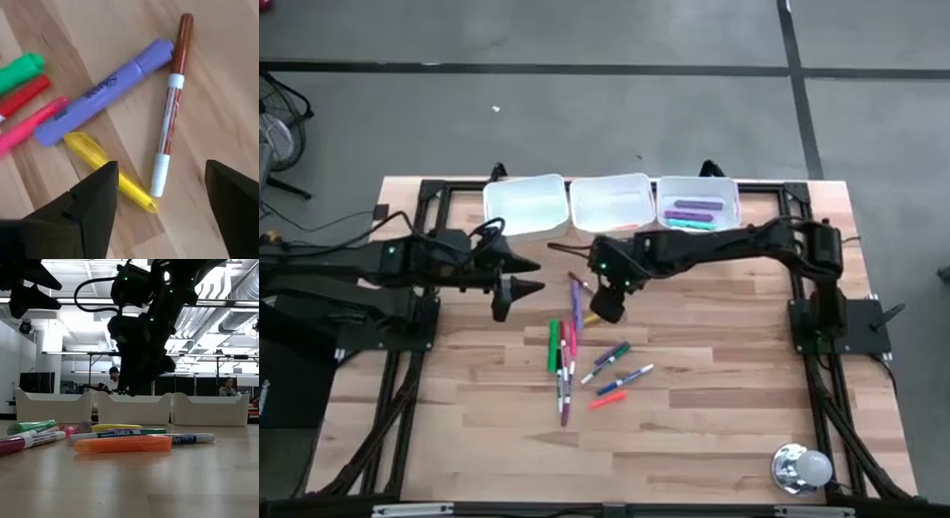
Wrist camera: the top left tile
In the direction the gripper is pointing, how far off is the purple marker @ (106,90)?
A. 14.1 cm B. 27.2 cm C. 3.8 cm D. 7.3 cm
D. 7.3 cm
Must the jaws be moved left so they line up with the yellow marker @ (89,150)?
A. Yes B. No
A. Yes
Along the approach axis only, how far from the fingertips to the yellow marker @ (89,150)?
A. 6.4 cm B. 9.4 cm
A. 6.4 cm
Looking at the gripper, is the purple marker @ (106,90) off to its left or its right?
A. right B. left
B. left
